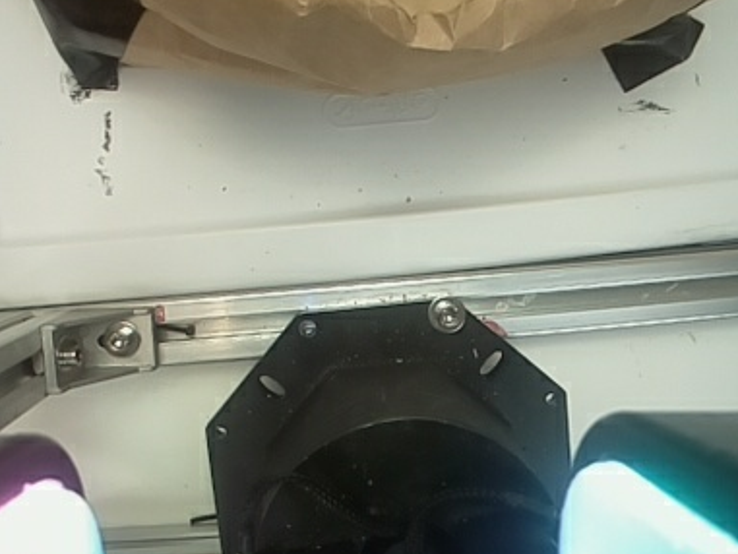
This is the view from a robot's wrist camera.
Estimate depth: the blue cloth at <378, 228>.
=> This photo doesn't show any blue cloth.
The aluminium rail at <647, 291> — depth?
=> 27.1 cm.
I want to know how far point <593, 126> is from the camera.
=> 26.8 cm.
